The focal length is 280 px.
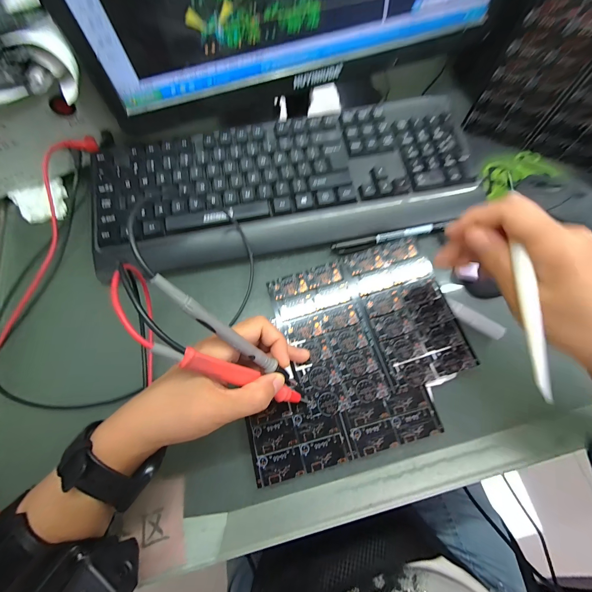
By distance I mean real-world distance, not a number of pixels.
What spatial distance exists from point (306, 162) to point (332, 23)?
0.428ft

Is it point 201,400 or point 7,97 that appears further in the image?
point 7,97

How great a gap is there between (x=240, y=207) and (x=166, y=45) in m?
0.390

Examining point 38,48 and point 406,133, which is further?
point 406,133

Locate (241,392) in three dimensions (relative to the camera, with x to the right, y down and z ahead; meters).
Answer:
(-0.040, 0.070, 0.205)

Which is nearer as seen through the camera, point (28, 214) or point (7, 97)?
point (7, 97)

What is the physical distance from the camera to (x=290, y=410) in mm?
256

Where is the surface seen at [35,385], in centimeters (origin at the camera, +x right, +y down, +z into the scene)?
(-32.4, 11.2, 34.9)

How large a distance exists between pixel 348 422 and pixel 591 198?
33.9 cm

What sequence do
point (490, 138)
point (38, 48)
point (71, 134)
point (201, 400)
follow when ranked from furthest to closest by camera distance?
point (490, 138) > point (71, 134) > point (38, 48) > point (201, 400)

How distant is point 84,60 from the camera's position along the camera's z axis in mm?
249

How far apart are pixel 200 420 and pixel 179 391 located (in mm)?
26

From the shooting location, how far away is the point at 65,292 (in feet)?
1.149

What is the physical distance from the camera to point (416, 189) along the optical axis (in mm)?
317

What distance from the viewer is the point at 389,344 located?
0.271 metres

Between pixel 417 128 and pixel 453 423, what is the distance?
1.062 feet

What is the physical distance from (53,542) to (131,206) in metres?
0.287

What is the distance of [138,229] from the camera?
0.985 ft

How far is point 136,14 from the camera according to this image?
1.359ft

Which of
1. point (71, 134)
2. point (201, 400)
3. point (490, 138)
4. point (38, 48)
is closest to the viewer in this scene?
point (201, 400)

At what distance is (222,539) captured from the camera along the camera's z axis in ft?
0.760

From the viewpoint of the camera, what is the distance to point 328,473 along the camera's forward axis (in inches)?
9.65

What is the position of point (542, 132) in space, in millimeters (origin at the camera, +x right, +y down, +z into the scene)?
(301, -199, 342)
